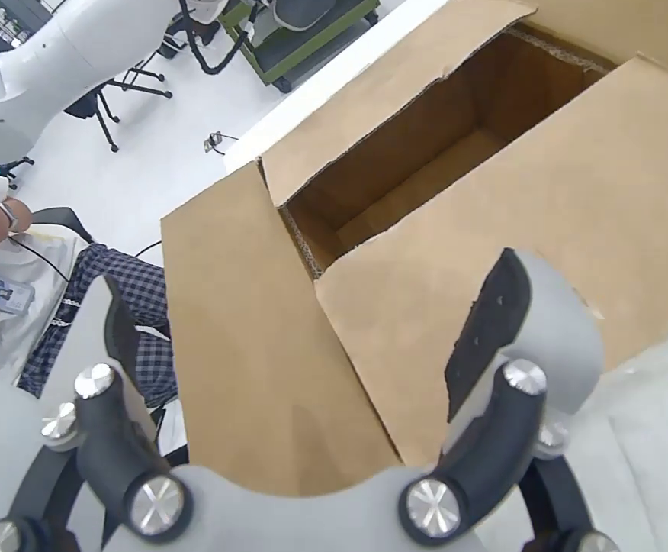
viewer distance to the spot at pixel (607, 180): 18.9 centimeters
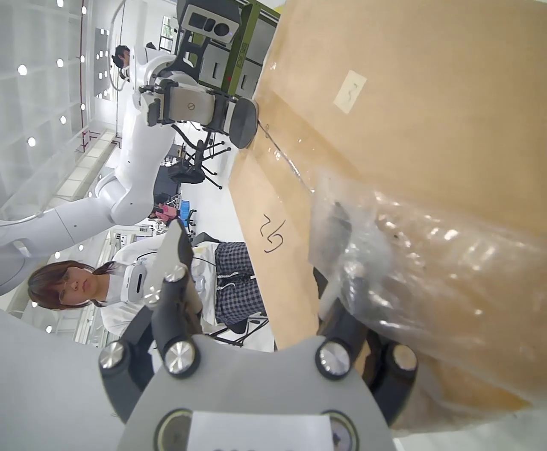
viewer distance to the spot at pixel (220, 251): 100.7 centimeters
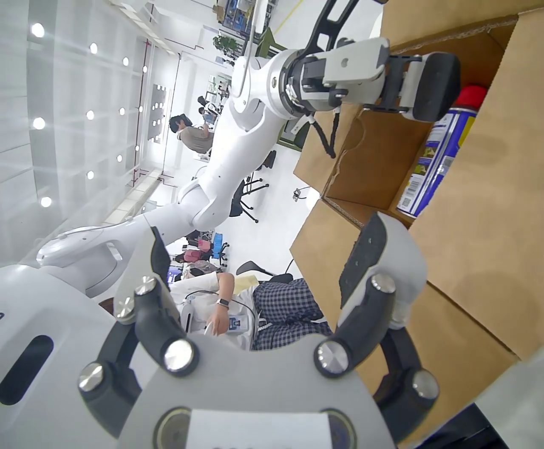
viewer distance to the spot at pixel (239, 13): 479.6 centimeters
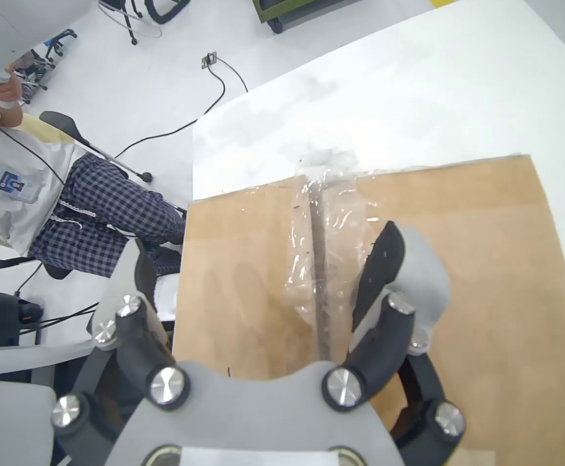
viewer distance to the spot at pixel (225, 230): 18.7 centimeters
